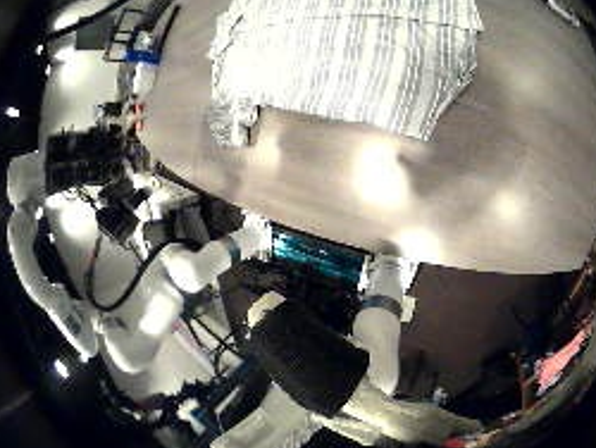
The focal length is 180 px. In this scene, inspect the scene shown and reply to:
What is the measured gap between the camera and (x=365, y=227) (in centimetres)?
36.1

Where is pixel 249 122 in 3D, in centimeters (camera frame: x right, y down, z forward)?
(-12.5, -24.2, 39.2)

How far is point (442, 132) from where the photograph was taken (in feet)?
0.727

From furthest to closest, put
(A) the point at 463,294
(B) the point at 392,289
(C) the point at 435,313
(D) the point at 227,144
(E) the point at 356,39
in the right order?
(C) the point at 435,313 → (A) the point at 463,294 → (D) the point at 227,144 → (B) the point at 392,289 → (E) the point at 356,39

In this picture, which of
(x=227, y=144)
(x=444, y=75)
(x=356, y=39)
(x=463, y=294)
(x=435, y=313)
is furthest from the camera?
(x=435, y=313)

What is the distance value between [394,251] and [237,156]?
1.547ft

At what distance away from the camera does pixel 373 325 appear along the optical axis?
0.290 metres

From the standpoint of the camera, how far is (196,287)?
0.428 m

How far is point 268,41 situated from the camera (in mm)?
299

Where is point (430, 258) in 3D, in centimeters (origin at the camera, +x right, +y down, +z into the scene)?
(26.5, 8.0, 31.0)

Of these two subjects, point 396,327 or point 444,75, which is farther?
point 396,327

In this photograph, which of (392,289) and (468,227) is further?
(392,289)

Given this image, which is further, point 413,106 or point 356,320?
point 356,320

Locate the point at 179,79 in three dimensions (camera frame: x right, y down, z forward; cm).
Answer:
(-52.6, -57.8, 53.2)

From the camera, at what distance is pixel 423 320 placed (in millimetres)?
1186

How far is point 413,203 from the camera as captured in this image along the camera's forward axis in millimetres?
294

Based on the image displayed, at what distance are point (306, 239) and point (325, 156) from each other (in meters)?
0.278

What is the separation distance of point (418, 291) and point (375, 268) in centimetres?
104.2

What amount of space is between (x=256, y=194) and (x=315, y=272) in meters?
0.316

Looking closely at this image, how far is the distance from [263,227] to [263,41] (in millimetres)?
560

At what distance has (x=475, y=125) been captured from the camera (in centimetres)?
18.4

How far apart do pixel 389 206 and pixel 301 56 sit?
0.365 metres

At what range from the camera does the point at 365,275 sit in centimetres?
49.3
